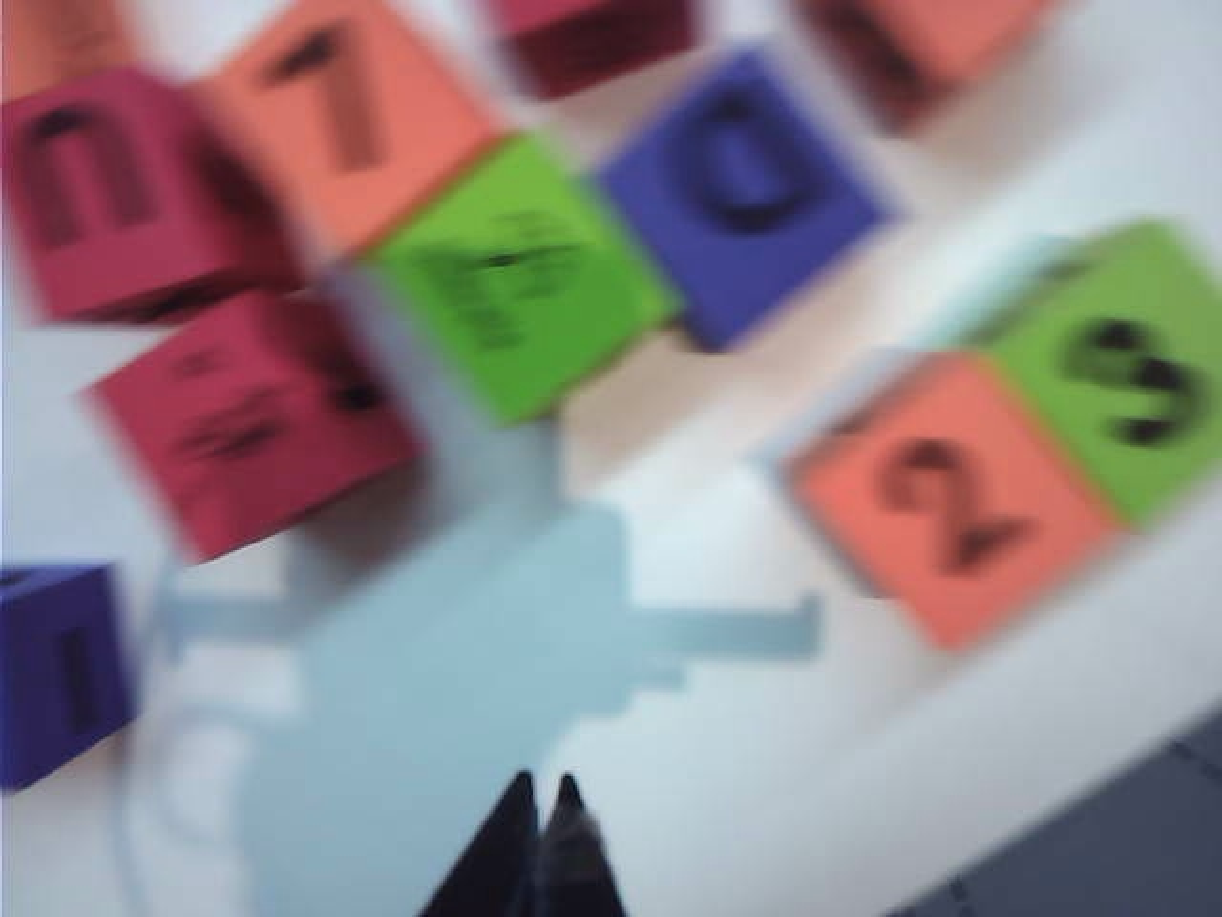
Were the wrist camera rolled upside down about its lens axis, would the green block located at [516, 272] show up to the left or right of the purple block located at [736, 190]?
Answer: Right
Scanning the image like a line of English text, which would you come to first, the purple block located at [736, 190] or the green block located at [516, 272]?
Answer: The green block
